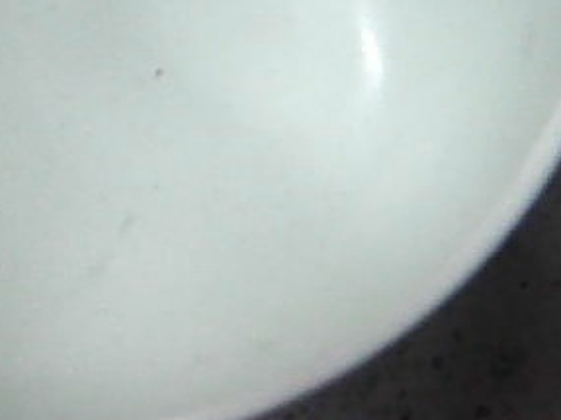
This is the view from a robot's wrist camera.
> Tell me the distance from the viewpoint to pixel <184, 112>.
Around 6.4 in.
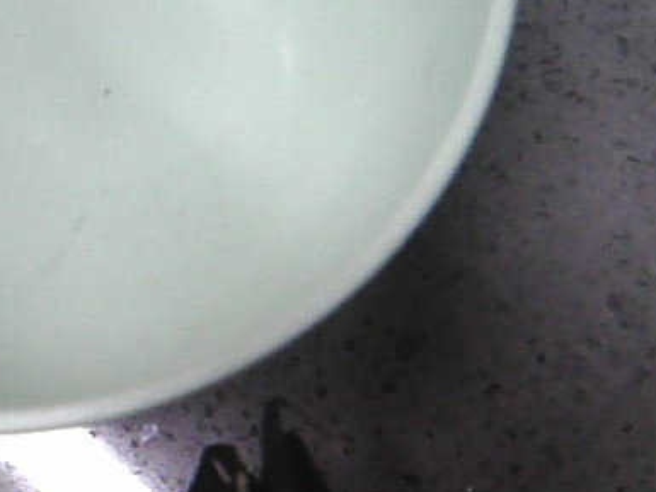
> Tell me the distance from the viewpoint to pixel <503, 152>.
Around 6.6 in.
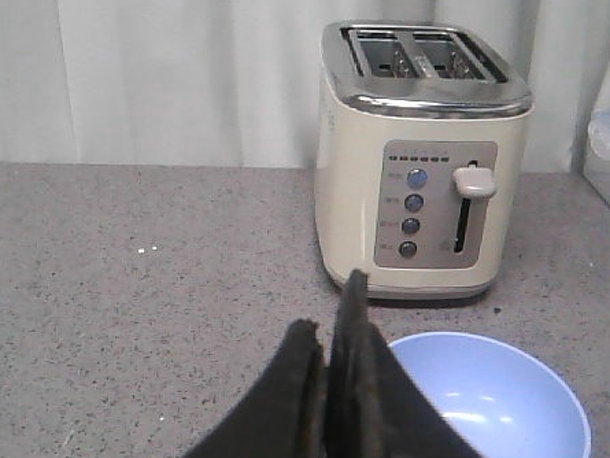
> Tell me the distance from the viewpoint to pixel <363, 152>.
Around 18.9 in.
